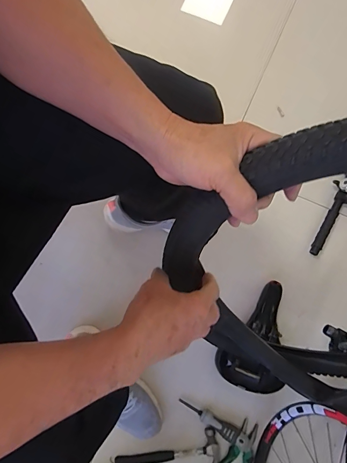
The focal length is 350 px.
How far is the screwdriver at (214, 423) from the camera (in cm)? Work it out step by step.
Edges: (179, 398), (236, 439)
True size across the line of sight ≈ 15.3 cm
Size in the image = √((236 − 179)² + (439 − 398)²) = 70 px
Distance = focal length × true size ÷ size in the image = 350 × 15.3 ÷ 70 = 76.5 cm
